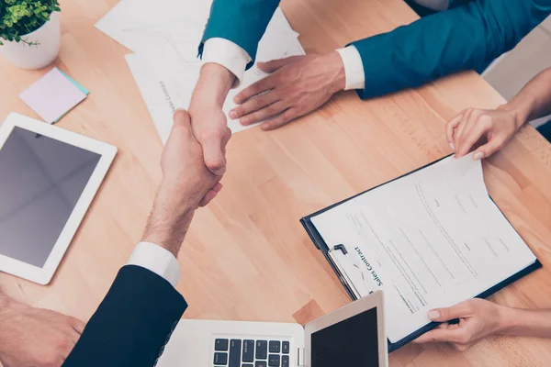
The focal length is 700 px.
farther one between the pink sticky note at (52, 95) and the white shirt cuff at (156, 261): the pink sticky note
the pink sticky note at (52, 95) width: 0.077 meters
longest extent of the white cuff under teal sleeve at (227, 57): 0.077 meters
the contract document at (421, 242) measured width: 0.244 meters
